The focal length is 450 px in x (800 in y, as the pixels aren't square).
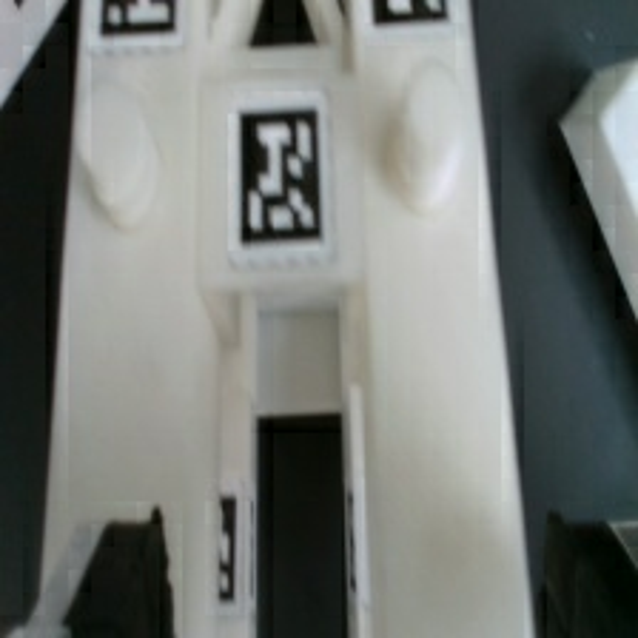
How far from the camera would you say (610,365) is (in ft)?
0.708

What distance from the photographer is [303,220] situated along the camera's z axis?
4.09 inches

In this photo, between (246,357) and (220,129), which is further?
(246,357)

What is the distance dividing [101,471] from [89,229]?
31 millimetres

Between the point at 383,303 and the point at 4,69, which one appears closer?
the point at 383,303

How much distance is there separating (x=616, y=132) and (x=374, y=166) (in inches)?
4.95

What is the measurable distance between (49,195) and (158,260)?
0.434ft

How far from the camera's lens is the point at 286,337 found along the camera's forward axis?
20.5cm

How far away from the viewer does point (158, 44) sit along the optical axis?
108 millimetres

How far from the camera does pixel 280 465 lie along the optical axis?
0.713 feet

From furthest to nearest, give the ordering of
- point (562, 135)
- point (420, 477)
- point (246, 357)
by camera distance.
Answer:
1. point (562, 135)
2. point (246, 357)
3. point (420, 477)

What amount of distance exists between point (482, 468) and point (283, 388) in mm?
121

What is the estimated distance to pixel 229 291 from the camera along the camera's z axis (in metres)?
0.106

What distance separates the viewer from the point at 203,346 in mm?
103

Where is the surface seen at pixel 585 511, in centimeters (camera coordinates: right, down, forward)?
(12.9, 5.5, 22.3)

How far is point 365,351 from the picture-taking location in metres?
0.101

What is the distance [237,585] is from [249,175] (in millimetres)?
93

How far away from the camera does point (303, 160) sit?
10.6 centimetres

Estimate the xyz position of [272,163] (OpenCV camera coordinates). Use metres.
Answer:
(-0.012, -0.020, 0.105)

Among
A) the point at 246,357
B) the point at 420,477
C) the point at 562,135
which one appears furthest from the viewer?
the point at 562,135

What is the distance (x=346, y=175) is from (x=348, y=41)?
0.074ft

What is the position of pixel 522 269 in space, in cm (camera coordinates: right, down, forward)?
(9.3, -1.2, 21.0)
